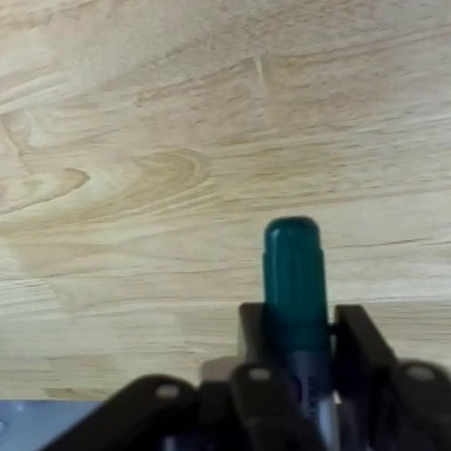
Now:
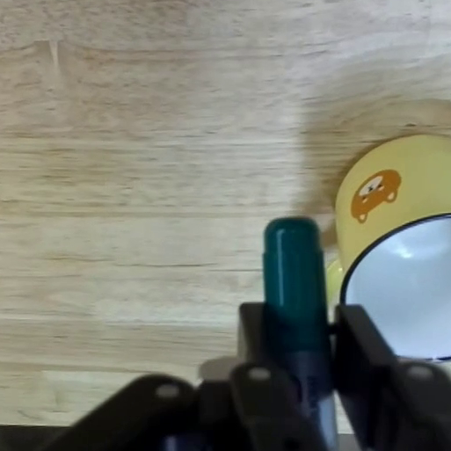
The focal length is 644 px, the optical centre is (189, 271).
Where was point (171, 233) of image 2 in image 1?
[381, 213]
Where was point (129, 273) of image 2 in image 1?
[344, 255]
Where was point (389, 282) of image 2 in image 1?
out of view
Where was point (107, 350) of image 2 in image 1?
hidden
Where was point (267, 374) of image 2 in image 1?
on the gripper
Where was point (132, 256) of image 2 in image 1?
[345, 238]
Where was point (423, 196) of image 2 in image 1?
out of view
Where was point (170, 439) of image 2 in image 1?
on the gripper
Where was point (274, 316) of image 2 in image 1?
on the gripper
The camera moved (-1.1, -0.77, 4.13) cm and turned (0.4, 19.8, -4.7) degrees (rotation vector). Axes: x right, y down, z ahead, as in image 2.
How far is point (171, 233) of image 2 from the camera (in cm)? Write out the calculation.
Same point in image 1: (381, 213)
Lens distortion: small
Without the rotation = (381, 213) rotated by (-0.4, -19.8, 4.7) degrees = (157, 226)
Disparity in x = 157 - 171 = -14 px
Pixels from centre = 157 - 189 = -32 px
Depth = (focal length * move right - pixels from centre * move ahead) / disparity = (644 * (-1.1) - (-32) * 4.13) / (-14) = (-708.4 - (-132.16)) / (-14) = -576.24 / (-14) = 41.2 cm
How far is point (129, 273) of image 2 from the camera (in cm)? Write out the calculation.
Same point in image 1: (344, 255)
Lens distortion: small
Without the rotation = (344, 255) rotated by (-0.4, -19.8, 4.7) degrees = (119, 263)
Disparity in x = 119 - 129 = -10 px
Pixels from centre = 119 - 189 = -70 px
Depth = (focal length * move right - pixels from centre * move ahead) / disparity = (644 * (-1.1) - (-70) * 4.13) / (-10) = (-708.4 - (-289.1)) / (-10) = -419.3 / (-10) = 41.9 cm
